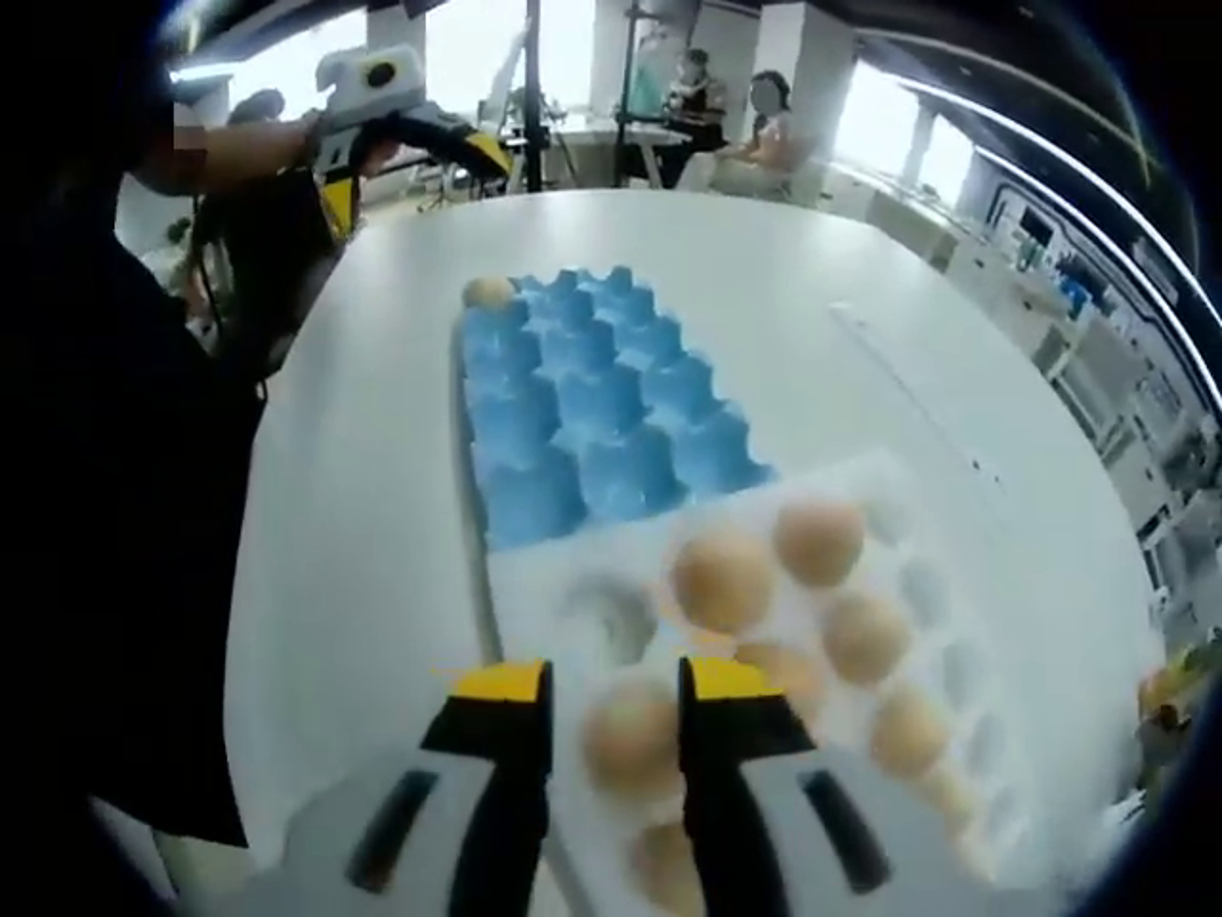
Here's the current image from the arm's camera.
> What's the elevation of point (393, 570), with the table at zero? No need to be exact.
0 in
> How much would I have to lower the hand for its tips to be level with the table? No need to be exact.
2 in
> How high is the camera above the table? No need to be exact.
7 in
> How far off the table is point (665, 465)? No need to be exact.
1 in
